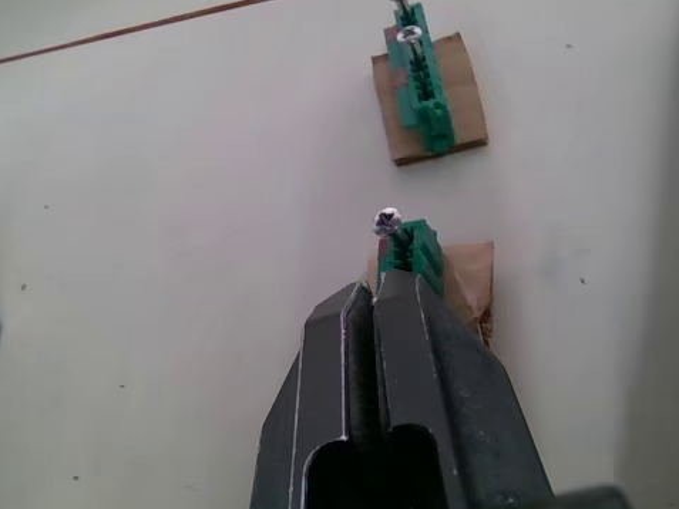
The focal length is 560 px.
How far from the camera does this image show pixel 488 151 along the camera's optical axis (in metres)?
0.14

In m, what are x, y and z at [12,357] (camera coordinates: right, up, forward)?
(-0.092, -0.029, 0.154)

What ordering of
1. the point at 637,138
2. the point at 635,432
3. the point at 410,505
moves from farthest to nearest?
the point at 637,138, the point at 635,432, the point at 410,505

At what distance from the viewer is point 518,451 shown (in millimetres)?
60

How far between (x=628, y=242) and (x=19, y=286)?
0.17 metres

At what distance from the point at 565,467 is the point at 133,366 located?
9.7 centimetres

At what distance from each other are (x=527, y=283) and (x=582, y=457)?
36 millimetres

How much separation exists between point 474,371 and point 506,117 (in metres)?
0.10

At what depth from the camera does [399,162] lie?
142 mm

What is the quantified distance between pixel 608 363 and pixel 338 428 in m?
0.07

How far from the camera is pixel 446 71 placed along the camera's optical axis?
0.15m

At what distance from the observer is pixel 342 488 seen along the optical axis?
0.06m

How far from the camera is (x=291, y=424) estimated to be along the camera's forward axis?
6.9 cm

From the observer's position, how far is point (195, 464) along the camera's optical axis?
0.11 metres

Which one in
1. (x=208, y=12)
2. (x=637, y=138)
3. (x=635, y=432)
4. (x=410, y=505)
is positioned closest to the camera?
(x=410, y=505)

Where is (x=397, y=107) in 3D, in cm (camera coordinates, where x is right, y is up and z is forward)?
(1.5, 3.9, 14.8)

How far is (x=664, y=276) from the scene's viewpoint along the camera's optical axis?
0.378 feet

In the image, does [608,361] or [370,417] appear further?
[608,361]

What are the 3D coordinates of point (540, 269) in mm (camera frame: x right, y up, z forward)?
(43, -3, 119)

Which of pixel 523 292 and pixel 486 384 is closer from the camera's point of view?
pixel 486 384

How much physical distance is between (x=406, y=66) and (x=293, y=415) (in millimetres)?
106

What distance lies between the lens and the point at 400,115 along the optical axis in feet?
0.47
